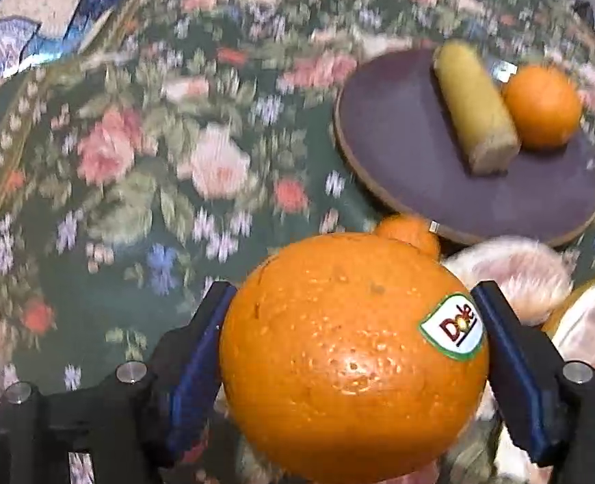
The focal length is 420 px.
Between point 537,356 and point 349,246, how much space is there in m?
0.05

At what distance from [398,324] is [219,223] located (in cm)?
15.3

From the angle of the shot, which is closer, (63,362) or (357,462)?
(357,462)

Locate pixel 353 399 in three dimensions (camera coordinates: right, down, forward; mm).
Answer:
(10, 30, 75)

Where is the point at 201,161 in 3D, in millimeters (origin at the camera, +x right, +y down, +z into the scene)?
(-55, -44, 231)

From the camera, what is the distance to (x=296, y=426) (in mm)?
79

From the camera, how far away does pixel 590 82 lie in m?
0.34

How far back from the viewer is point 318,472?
83mm

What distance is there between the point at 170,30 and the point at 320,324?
0.40 meters

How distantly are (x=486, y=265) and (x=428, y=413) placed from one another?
0.413 feet

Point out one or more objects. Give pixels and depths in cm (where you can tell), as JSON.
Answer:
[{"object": "large orange", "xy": [349, 370], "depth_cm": 7.6}, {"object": "floral tablecloth", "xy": [117, 185], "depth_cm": 21.6}, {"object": "dark round plate", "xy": [411, 137], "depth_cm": 26.0}, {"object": "small mandarin", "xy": [411, 233]}]

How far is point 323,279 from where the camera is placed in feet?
0.29

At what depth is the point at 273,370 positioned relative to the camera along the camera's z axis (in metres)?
0.08

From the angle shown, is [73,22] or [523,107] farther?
[73,22]

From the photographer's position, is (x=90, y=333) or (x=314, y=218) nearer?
(x=90, y=333)

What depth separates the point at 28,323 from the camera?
174 mm

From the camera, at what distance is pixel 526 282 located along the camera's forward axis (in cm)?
17.8

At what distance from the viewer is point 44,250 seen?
20.1 centimetres
